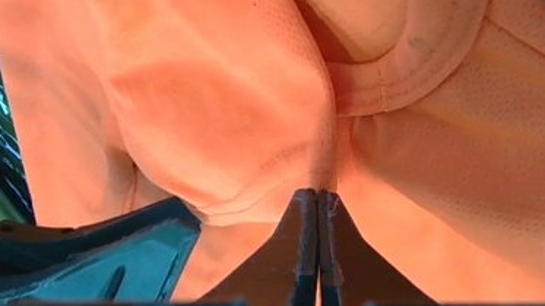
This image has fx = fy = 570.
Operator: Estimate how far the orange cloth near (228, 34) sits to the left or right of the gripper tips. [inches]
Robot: left by 1.1 inches
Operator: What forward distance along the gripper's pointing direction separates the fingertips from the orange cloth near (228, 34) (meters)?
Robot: approx. 0.052 meters
